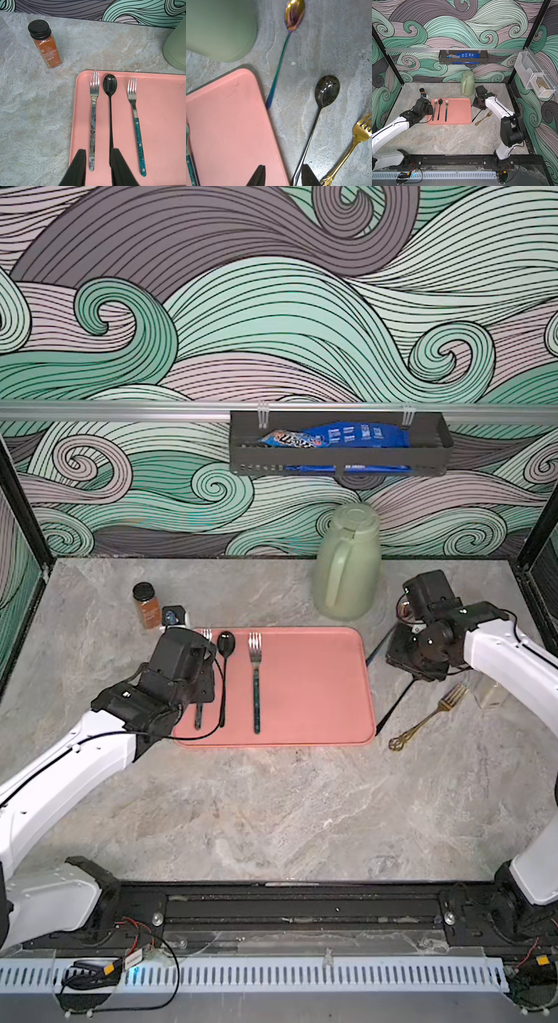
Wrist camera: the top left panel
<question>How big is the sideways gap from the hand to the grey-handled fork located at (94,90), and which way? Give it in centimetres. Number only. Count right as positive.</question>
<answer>-1.1</answer>
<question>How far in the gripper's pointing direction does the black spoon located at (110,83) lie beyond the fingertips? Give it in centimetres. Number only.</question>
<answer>20.0</answer>
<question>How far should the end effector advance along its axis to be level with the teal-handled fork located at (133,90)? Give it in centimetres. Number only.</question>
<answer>20.5</answer>
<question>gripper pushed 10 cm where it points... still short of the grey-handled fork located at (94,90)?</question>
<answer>Yes</answer>
